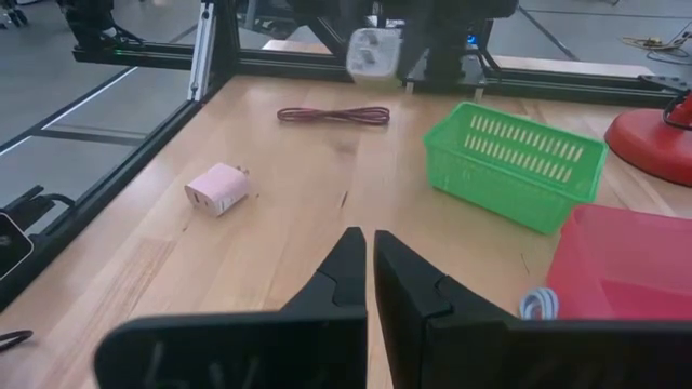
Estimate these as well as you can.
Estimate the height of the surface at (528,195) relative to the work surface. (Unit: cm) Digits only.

3.8

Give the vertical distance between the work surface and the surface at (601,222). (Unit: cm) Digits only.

5.6

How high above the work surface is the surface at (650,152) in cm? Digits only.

2.1

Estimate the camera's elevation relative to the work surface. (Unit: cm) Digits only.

23.4

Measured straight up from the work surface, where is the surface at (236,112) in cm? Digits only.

0.0

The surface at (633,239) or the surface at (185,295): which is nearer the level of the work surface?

surface at (185,295)

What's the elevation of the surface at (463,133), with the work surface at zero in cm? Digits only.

2.5

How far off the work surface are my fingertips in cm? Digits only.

14.9

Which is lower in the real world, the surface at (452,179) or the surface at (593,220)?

surface at (452,179)

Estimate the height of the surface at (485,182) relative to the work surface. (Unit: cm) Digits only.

3.4

